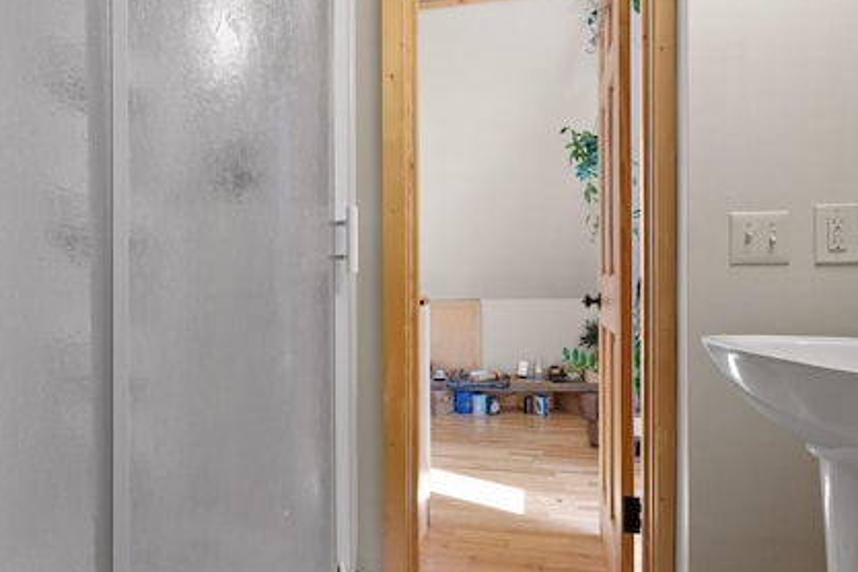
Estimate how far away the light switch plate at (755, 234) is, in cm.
129.3
